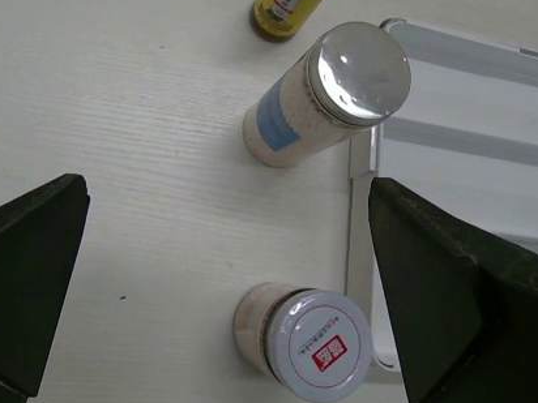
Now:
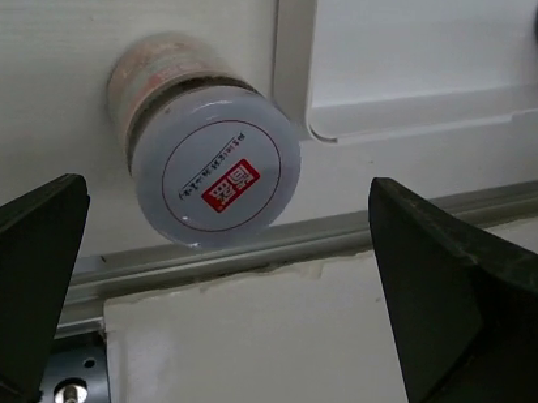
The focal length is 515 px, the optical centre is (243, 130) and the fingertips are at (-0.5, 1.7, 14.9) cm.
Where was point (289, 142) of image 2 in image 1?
[365, 333]
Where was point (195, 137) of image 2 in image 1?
[309, 314]
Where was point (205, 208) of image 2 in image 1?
[313, 366]
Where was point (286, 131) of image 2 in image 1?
[363, 323]
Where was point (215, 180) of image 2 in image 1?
[320, 346]
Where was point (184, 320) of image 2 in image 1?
out of view
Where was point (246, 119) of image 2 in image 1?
[339, 307]
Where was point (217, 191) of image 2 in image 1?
[321, 354]
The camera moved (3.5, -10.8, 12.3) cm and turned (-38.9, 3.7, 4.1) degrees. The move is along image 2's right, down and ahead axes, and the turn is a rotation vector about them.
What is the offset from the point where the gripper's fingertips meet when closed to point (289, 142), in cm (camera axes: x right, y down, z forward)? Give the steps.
In image 1: (365, 333)
Lens distortion: small
With the camera's turn undone = (365, 333) rotated by (38.9, -3.7, -4.1) degrees = (328, -39)
Parallax in y = -39 − 142 = -181 px
Pixels from centre = -39 − 130 = -169 px
Depth = (focal length × move down − pixels from centre × move ahead) ÷ parallax = (515 × (-10.8) − (-169) × 12.3) ÷ (-181) = (-5562 − (-2078.7)) ÷ (-181) = -3483.3 ÷ (-181) = 19.2 cm
Right of the camera = (x − centre x) × depth ÷ focal length = (289 − 243) × 19.2 ÷ 515 = 1.7 cm
Down from the camera = (y − centre y) × depth ÷ focal length = (142 − 130) × 19.2 ÷ 515 = 0.4 cm
Offset = (right, down, depth) − fingertips = (1.7, 0.4, 19.2) − (-0.5, 1.7, 14.9) = (2.2, -1.3, 4.3) cm
Would closing now pinch that exact spot? no
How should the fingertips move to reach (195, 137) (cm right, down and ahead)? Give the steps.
In image 1: (309, 314)
Lens distortion: small
With the camera's turn undone = (309, 314) rotated by (38.9, -3.7, -4.1) degrees = (274, -54)
Parallax in y = -54 − 137 = -191 px
Pixels from centre = -54 − 130 = -184 px
Depth = (focal length × move down − pixels from centre × move ahead) ÷ parallax = (515 × (-10.8) − (-184) × 12.3) ÷ (-191) = (-5562 − (-2263.2)) ÷ (-191) = -3298.8 ÷ (-191) = 17.3 cm
Right of the camera = (x − centre x) × depth ÷ focal length = (195 − 243) × 17.3 ÷ 515 = -1.6 cm
Down from the camera = (y − centre y) × depth ÷ focal length = (137 − 130) × 17.3 ÷ 515 = 0.2 cm
Offset = (right, down, depth) − fingertips = (-1.6, 0.2, 17.3) − (-0.5, 1.7, 14.9) = (-1.1, -1.5, 2.4) cm
Would closing now pinch that exact spot? no
